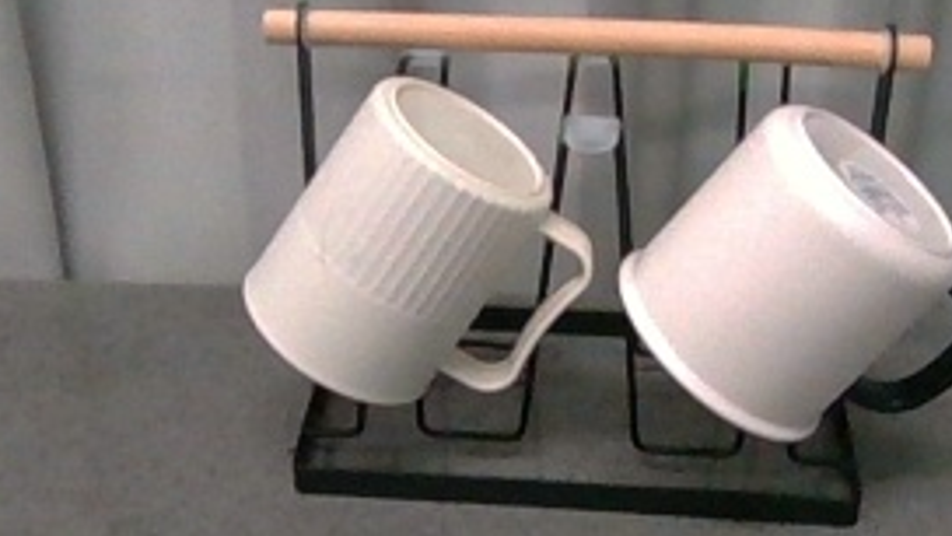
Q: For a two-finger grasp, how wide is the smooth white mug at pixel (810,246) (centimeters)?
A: Approx. 11.2 cm.
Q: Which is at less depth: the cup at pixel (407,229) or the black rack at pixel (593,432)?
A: The cup.
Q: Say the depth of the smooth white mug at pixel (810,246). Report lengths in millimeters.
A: Approx. 455 mm.
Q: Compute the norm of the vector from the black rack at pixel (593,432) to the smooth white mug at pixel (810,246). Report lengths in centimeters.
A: Approx. 16.4 cm.
